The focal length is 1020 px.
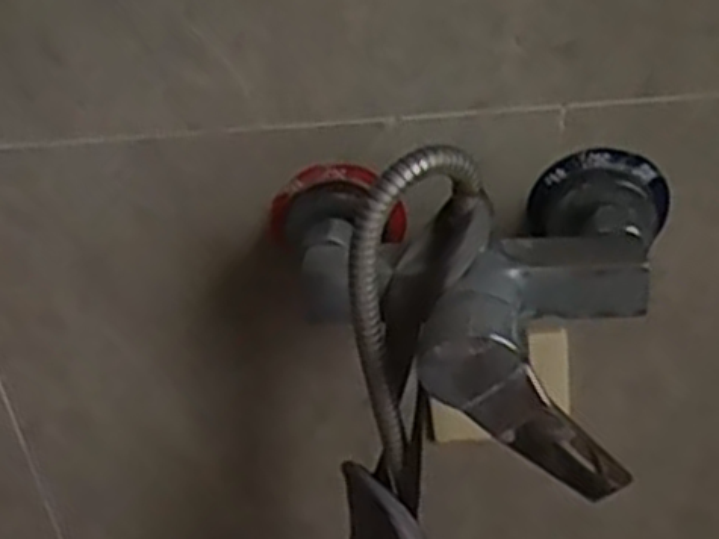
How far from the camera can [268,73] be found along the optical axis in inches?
21.49

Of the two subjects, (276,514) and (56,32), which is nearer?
(56,32)

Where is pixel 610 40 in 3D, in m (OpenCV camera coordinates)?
(0.126, -0.115, 0.516)

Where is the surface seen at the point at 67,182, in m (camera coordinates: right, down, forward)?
(-0.167, -0.050, 0.582)

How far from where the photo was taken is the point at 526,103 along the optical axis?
0.537 meters

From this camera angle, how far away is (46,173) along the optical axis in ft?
1.895

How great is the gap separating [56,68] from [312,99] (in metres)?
0.139

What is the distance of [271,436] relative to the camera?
67.1 cm

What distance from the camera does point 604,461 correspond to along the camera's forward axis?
1.619ft

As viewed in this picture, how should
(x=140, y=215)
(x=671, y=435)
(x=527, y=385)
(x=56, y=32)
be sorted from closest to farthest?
(x=527, y=385)
(x=56, y=32)
(x=140, y=215)
(x=671, y=435)

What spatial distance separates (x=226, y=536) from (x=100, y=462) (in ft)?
0.343

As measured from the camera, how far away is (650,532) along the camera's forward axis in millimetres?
725

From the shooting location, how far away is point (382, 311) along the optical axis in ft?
1.686

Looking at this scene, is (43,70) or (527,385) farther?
(43,70)

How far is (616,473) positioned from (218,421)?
0.277 metres

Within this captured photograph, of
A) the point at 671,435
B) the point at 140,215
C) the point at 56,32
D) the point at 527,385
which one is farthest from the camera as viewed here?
the point at 671,435

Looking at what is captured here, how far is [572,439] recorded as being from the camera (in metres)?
0.490

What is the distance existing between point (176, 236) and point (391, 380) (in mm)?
162

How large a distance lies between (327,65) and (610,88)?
0.148 metres

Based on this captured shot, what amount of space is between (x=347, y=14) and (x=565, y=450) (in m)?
0.243

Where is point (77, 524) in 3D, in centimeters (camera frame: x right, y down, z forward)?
(-20.3, 18.4, 73.4)

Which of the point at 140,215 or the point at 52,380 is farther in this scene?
the point at 52,380

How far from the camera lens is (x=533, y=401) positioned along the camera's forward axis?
48.0 centimetres
